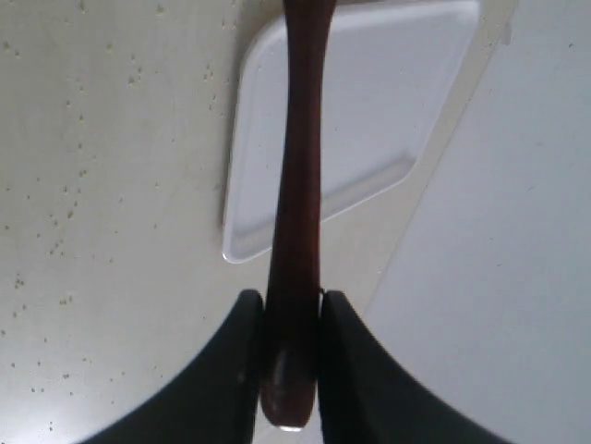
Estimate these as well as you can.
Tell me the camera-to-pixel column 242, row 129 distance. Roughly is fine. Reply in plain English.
Approximately 279 millimeters.
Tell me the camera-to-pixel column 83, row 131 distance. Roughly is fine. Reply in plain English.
Approximately 215 millimeters.
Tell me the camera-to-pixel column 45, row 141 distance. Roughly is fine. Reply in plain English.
Approximately 205 millimeters.
